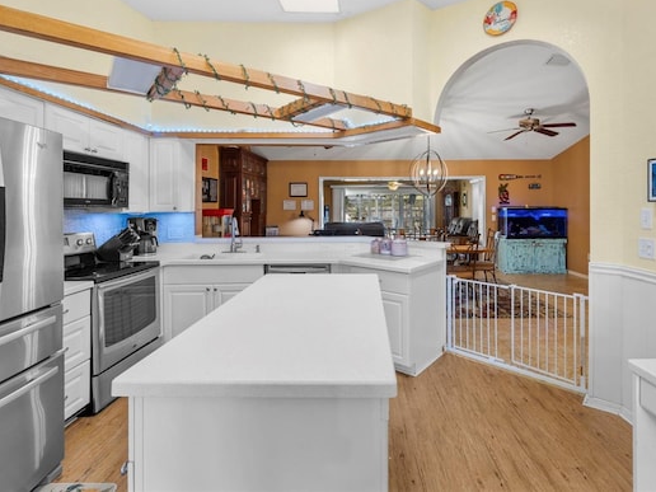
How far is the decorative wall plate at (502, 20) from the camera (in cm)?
276.4
